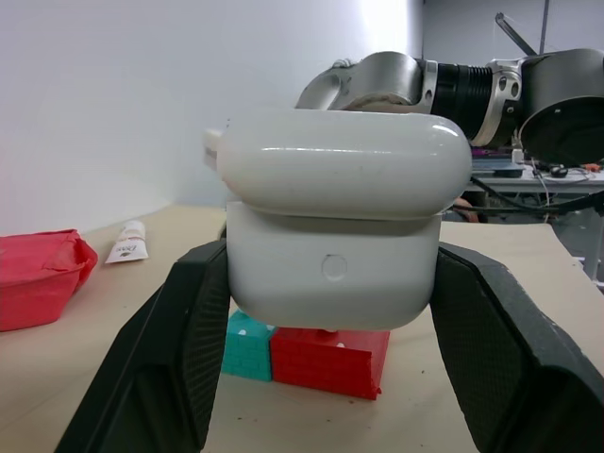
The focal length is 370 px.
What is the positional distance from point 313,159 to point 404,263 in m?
0.032

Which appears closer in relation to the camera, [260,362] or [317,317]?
[317,317]

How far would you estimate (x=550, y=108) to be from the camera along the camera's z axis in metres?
0.237

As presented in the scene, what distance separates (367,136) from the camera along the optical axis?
7.5 cm

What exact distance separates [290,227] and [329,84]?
0.785 ft

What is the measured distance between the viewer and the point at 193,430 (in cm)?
6.7

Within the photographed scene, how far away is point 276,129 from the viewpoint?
0.250 feet

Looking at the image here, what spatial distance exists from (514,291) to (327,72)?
0.271 metres

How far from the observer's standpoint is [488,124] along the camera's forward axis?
0.262 meters

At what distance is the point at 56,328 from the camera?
14.77 inches

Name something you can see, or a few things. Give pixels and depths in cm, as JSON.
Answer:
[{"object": "case", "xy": [340, 256], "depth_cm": 8.4}]

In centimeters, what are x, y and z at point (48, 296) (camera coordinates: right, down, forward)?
(-26.1, 7.3, 38.5)

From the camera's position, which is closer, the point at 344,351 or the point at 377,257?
the point at 377,257

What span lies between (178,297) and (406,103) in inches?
9.13

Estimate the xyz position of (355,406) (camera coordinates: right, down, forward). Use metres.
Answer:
(0.039, 0.122, 0.251)

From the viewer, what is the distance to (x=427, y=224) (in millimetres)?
84

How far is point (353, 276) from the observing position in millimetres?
84
